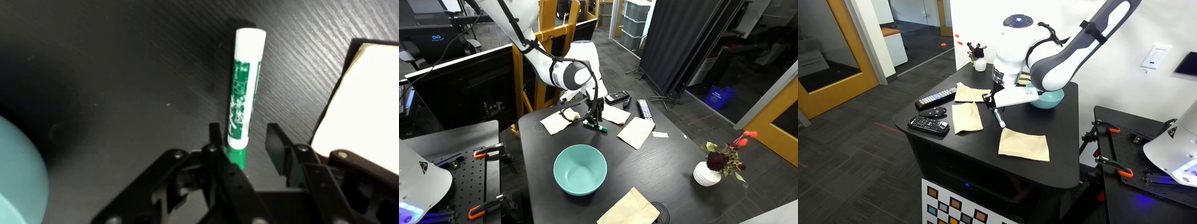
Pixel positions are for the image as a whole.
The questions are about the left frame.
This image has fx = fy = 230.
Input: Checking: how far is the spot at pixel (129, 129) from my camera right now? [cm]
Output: approx. 19.8 cm
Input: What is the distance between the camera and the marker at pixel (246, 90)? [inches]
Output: approx. 6.3 in
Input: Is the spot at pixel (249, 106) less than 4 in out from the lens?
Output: no
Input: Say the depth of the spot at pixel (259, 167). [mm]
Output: approx. 227 mm
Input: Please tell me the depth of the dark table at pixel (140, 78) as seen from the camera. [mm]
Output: approx. 170 mm
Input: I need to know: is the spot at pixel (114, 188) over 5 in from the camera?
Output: yes
